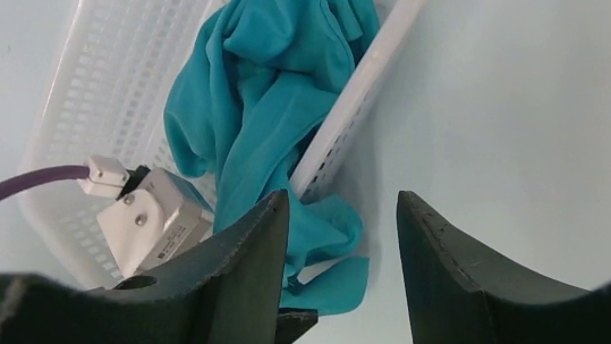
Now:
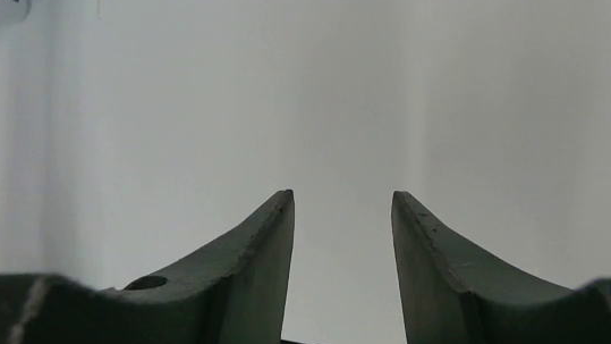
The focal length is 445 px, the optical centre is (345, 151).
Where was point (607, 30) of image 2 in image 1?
[569, 7]
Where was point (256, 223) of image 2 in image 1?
on the gripper
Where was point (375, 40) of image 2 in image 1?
hidden
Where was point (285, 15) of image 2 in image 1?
hidden
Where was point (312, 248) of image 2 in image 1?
hidden
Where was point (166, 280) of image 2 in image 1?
on the gripper
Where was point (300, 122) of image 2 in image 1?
hidden
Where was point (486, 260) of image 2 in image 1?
on the gripper
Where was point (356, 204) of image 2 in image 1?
hidden
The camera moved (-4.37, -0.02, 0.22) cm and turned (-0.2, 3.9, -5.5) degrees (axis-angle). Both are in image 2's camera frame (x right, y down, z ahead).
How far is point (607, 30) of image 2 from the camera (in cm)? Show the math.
Same point in image 1: (569, 7)
Lens distortion: small
With the camera's turn undone = (569, 7) rotated by (0.2, -3.9, 5.5) degrees = (545, 30)
Shift in x = 545 - 607 = -62 px
Pixels from centre = 545 - 345 = 200 px
Depth = (focal length * move right - pixels from centre * move ahead) / shift = (445 * (-4.37) - 200 * 0.22) / (-62) = (-1944.65 - 44) / (-62) = -1988.65 / (-62) = 32.1 cm
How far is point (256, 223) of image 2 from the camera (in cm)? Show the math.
Same point in image 1: it moves with the camera, so can't triangulate
Depth: about 11.3 cm
